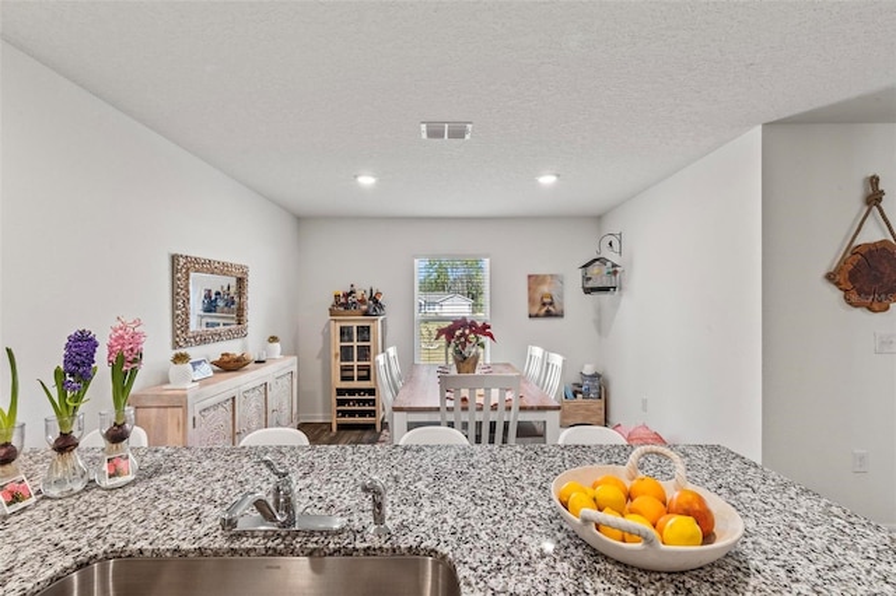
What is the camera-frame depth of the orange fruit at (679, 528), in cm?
81.4
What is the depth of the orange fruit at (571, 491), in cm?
98.4
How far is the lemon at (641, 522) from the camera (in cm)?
83.9
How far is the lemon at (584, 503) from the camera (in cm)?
92.4
